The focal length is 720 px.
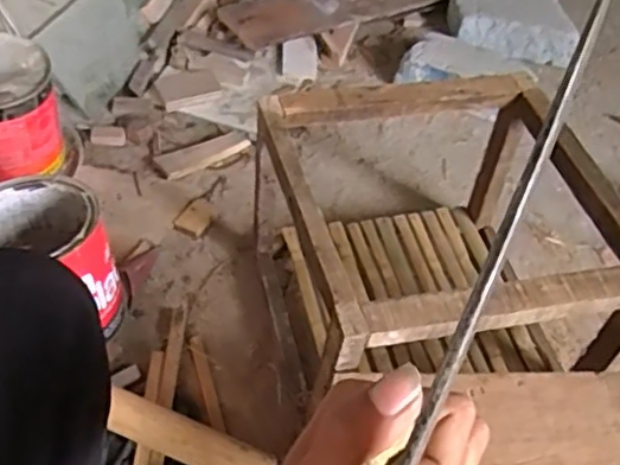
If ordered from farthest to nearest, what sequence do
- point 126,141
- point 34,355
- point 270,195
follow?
point 126,141, point 270,195, point 34,355

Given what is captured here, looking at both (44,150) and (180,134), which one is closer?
(44,150)

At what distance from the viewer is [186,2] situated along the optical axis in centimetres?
126.4

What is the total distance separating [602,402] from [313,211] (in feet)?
0.974

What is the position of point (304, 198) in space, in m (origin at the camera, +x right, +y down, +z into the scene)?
(-0.006, -0.032, 0.676)

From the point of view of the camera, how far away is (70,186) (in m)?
0.800

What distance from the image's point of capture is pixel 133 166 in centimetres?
105.9

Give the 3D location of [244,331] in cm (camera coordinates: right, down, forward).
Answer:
(-8.2, 12.4, 89.9)

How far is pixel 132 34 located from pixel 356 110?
559mm

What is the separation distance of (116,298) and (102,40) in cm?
50.2

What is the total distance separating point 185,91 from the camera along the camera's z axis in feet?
3.867

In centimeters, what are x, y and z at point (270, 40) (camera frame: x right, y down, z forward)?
(-6.8, -33.1, 124.3)

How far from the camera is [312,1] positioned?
51.68 inches

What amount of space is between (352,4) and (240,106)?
32.4 centimetres

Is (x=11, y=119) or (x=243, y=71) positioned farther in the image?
(x=243, y=71)

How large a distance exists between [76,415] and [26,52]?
0.704m

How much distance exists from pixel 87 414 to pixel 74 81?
2.555 ft

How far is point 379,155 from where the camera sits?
112.1 cm

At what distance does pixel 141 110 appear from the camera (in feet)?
3.671

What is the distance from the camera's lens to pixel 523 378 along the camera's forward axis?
0.624 m

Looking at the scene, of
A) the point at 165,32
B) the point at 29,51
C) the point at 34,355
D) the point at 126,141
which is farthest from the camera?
the point at 165,32

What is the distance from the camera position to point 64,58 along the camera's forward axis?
1.071m

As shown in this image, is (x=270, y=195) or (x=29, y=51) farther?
(x=29, y=51)
